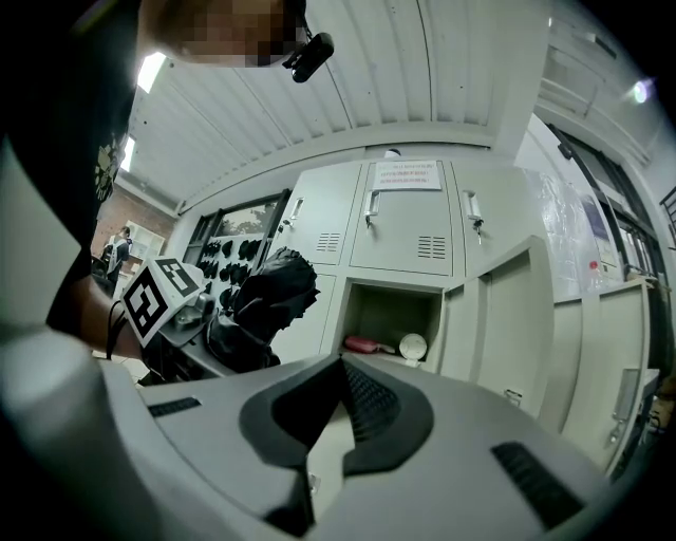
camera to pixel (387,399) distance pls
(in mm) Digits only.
60
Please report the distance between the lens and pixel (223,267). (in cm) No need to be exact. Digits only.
189
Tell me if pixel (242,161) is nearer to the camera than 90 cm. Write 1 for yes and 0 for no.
0
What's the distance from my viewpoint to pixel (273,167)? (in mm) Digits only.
1572
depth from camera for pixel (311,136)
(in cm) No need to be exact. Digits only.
137
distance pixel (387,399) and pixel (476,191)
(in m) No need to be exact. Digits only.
0.57
